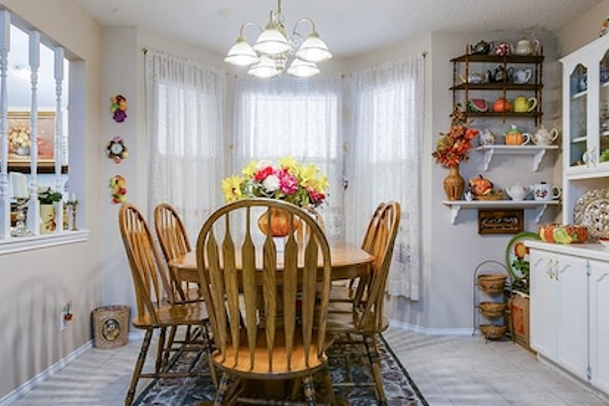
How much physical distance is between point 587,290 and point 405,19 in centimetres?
228

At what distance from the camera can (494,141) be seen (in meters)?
3.69

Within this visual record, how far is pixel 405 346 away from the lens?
11.3 feet

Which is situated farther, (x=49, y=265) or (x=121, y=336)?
(x=121, y=336)

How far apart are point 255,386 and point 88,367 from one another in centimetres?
131

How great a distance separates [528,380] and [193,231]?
275 cm

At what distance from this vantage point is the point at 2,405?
2387 millimetres

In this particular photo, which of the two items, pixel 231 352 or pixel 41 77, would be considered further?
pixel 41 77

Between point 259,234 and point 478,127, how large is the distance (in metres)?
2.00

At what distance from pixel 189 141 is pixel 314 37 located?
1.93 metres

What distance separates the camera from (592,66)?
9.18ft

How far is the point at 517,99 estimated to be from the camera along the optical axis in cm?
366

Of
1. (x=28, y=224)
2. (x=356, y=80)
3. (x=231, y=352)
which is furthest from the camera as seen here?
(x=356, y=80)

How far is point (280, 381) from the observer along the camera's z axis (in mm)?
2343

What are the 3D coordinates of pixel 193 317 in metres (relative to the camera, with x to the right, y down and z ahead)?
(-0.56, 0.58, 2.37)

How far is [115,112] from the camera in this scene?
365 centimetres

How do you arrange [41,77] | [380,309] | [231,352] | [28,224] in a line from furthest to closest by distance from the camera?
1. [41,77]
2. [28,224]
3. [380,309]
4. [231,352]

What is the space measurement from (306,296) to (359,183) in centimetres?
262

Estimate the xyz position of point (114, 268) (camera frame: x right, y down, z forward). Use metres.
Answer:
(-1.48, 0.51, 3.65)

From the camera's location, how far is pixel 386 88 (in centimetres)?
406

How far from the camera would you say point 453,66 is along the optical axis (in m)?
3.76

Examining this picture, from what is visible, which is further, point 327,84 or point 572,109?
point 327,84

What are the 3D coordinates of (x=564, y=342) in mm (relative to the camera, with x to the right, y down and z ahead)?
(1517, 811, 2674)
